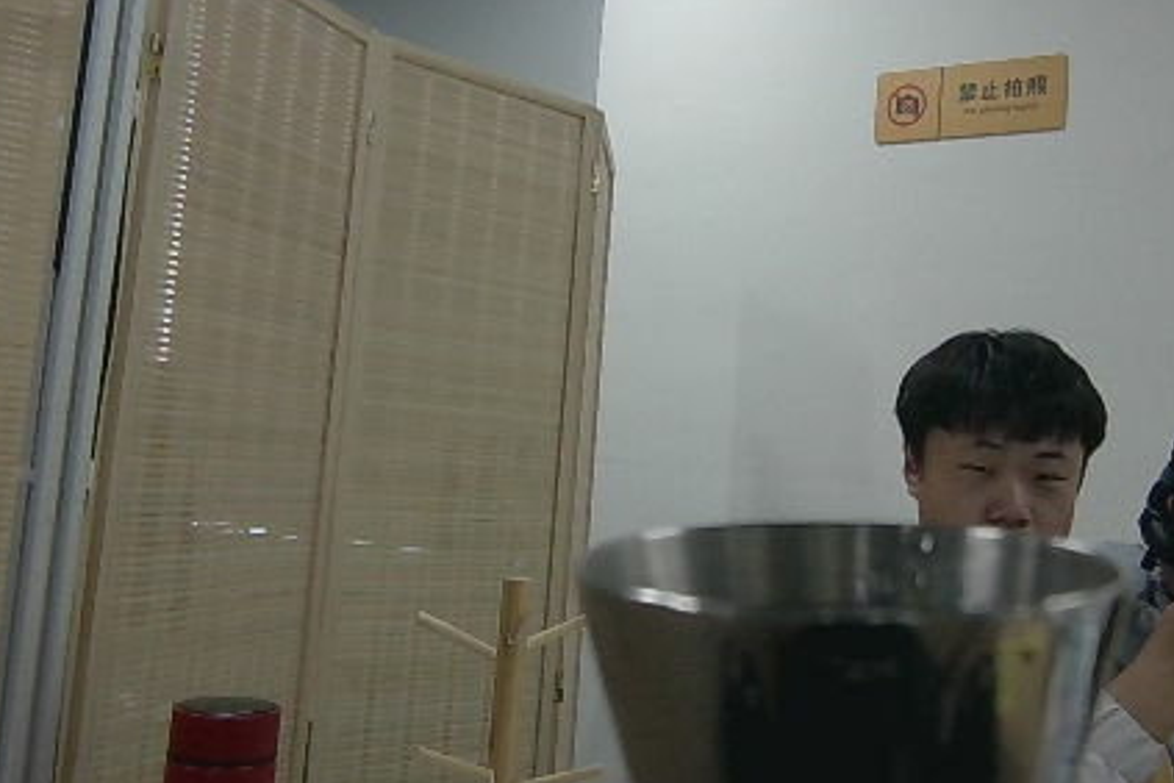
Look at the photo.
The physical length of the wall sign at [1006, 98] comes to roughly 0.38 meters.
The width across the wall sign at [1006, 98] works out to 0.14 meters.
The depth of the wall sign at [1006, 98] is 2.52 meters.
